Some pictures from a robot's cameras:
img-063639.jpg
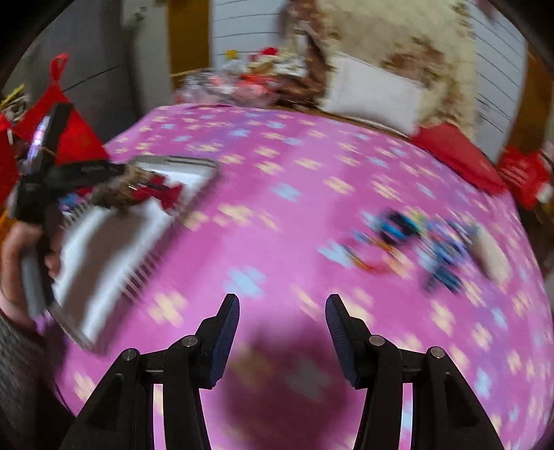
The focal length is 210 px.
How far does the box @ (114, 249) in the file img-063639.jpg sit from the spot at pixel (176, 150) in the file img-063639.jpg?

29.2 centimetres

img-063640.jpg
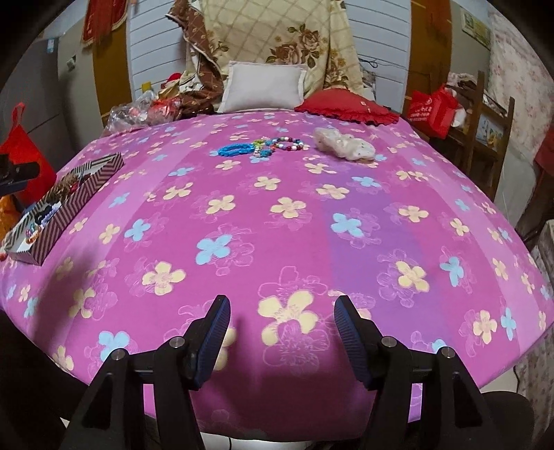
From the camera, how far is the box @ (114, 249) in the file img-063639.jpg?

23.7 centimetres

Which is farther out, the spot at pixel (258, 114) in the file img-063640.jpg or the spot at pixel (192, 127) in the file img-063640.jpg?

the spot at pixel (258, 114) in the file img-063640.jpg

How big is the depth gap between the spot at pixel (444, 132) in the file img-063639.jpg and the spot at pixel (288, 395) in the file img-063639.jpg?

37.3 centimetres

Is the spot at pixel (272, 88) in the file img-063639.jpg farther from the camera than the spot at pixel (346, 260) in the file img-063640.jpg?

yes

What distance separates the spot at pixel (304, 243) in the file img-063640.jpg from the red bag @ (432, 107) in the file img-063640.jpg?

121.7 centimetres

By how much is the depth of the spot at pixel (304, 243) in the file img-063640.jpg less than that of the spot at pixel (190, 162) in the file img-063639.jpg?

12.2 centimetres

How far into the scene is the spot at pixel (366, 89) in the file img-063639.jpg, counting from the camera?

65.0 centimetres

